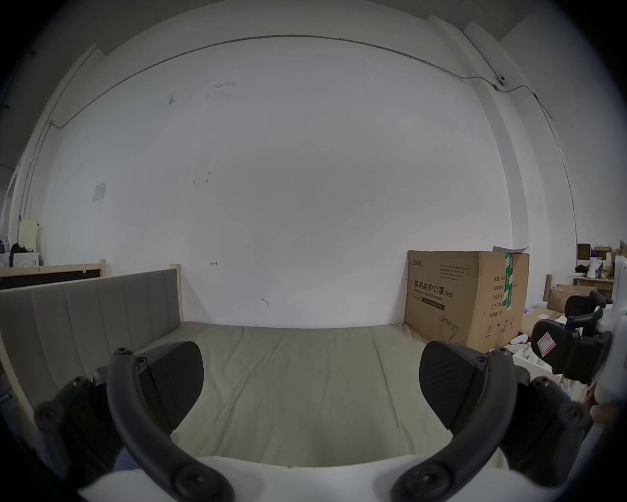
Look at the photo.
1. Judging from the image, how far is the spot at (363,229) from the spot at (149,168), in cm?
167 centimetres.
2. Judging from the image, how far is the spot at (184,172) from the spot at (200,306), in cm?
94 centimetres.
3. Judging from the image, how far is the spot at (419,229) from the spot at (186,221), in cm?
158 centimetres.
